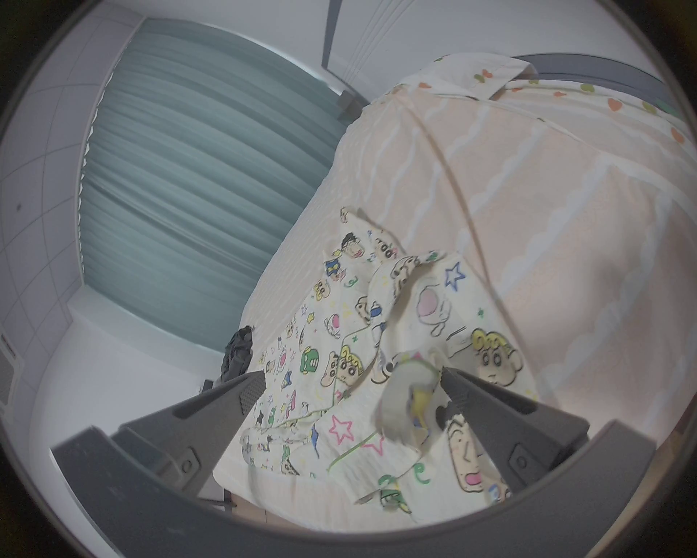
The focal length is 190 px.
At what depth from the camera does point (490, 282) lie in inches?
5.30

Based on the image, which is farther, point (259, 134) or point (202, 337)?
point (202, 337)

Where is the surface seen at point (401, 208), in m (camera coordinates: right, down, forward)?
(0.076, -0.100, 0.250)

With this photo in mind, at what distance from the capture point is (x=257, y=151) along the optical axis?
121.2cm

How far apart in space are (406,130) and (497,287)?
27.1 cm

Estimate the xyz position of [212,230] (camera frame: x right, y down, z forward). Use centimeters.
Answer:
(-123.3, -44.7, 145.9)

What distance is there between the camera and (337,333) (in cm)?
29.8

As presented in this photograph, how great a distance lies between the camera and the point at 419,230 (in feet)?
0.718

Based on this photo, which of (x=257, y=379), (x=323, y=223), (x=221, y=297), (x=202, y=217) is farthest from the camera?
(x=221, y=297)

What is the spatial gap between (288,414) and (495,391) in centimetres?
34.4

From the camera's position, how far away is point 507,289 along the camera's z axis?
0.121m

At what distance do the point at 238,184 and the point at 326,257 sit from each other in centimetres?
145.3

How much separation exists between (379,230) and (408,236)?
4.8cm

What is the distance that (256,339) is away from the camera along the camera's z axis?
2.500 feet

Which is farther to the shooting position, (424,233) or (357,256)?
(357,256)

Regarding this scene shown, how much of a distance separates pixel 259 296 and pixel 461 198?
125.9 cm

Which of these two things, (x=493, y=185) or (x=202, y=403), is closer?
(x=202, y=403)

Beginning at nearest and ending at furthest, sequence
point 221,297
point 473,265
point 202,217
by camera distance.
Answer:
point 473,265 < point 202,217 < point 221,297

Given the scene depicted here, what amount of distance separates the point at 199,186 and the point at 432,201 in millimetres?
1816

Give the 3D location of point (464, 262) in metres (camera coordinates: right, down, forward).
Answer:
(0.105, -0.015, 0.153)

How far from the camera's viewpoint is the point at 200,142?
1.020 meters

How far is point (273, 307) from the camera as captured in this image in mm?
724

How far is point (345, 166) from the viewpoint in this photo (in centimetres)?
53.6
